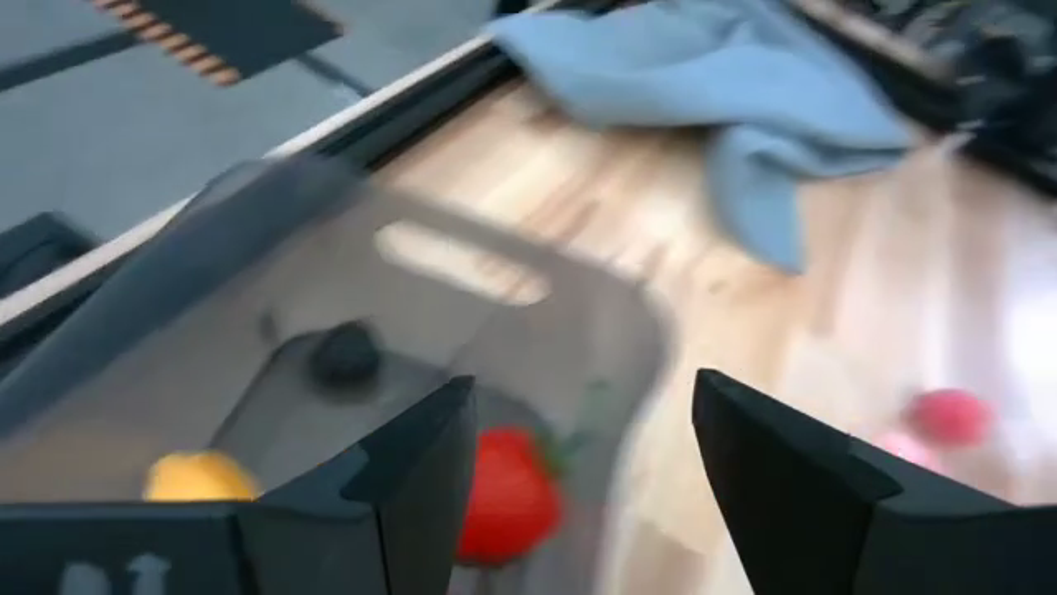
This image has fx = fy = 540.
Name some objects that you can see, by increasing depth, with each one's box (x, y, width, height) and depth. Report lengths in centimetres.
- yellow toy: [144, 451, 115, 51], 15.5 cm
- red strawberry toy: [457, 426, 106, 139], 16.6 cm
- black round object: [309, 321, 73, 67], 20.7 cm
- pink toy: [908, 388, 85, 58], 26.2 cm
- blue cloth: [491, 0, 421, 273], 35.6 cm

